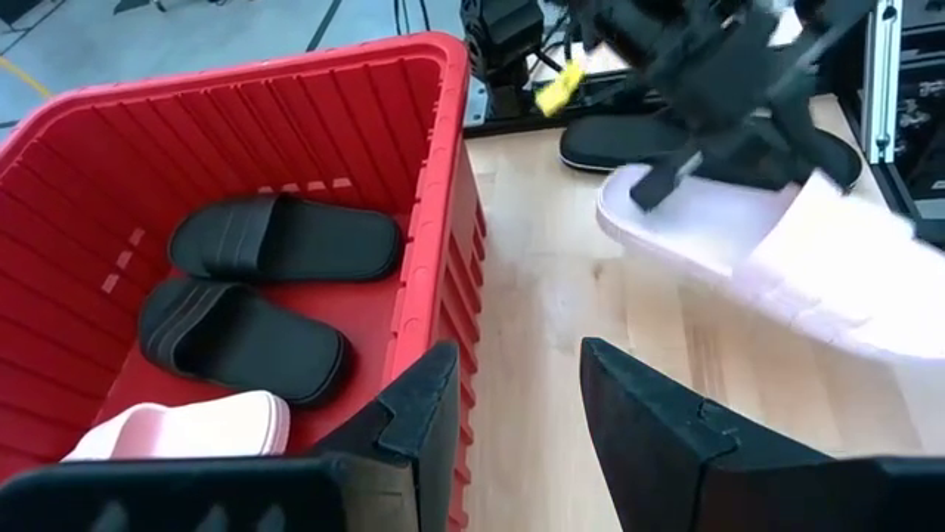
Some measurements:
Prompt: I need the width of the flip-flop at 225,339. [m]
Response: roughly 0.098 m

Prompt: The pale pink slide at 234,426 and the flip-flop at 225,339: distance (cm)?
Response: roughly 10.8 cm

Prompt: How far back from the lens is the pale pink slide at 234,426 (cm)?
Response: roughly 39.6 cm

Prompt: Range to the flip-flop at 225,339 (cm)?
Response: roughly 47.1 cm

